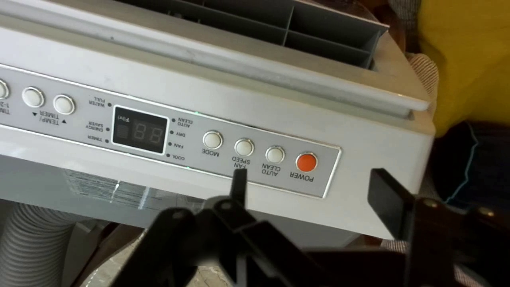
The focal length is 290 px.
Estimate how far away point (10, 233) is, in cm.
61.5
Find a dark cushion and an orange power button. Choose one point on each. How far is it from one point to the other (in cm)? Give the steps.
Dark cushion: at (490, 159), depth ≈ 48.9 cm
Orange power button: at (306, 163), depth ≈ 23.7 cm
Difference across the image ≈ 35.0 cm
Depth difference = 48.9 - 23.7 = 25.2 cm
Distance = sqrt(difference across the image^2 + depth difference^2) = sqrt(35.0^2 + 25.2^2) = 43.1 cm
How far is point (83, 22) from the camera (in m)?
0.215
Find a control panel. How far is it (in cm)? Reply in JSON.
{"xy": [269, 134], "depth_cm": 23.0}
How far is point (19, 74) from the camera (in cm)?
21.4
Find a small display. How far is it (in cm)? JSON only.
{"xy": [139, 129], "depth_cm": 22.8}
